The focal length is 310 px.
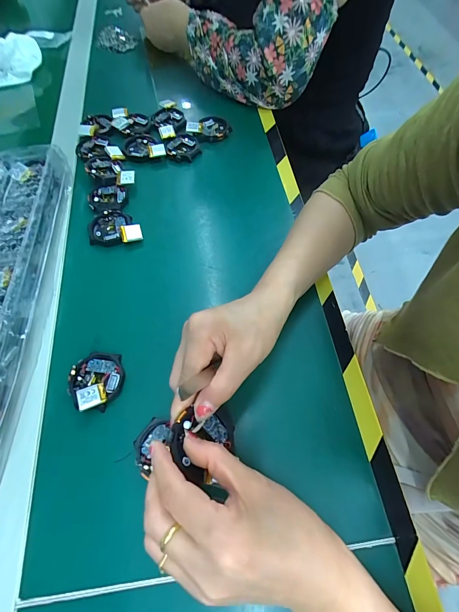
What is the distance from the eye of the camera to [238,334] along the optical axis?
0.225m

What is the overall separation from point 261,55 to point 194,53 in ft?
0.405

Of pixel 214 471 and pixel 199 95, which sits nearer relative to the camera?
pixel 214 471

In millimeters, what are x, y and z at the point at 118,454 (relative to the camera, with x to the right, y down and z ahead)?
(-109, 145, 302)

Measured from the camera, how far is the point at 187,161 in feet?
1.455

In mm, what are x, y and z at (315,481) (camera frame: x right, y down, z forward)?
(76, 156, 275)

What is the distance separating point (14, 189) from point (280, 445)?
41.1cm

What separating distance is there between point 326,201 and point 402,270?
38.45 inches

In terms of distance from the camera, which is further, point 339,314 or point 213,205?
point 213,205

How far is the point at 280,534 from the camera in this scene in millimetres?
167

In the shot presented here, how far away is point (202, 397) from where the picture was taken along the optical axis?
216 millimetres

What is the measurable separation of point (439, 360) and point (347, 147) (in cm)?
57.9

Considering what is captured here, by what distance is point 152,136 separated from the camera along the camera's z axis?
455 millimetres

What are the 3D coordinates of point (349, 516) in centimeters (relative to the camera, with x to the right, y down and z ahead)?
(9.9, 17.2, 25.3)

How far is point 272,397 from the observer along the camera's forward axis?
31.3 cm

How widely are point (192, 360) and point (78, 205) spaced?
308mm

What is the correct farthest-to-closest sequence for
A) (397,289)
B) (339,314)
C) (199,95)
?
1. (397,289)
2. (199,95)
3. (339,314)

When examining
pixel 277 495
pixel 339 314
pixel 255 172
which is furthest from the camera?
pixel 255 172

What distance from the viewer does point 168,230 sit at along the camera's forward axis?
0.389 m

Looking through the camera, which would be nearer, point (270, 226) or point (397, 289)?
point (270, 226)

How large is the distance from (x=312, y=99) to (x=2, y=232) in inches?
19.62

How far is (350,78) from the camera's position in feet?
1.819

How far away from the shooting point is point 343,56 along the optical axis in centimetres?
50.0
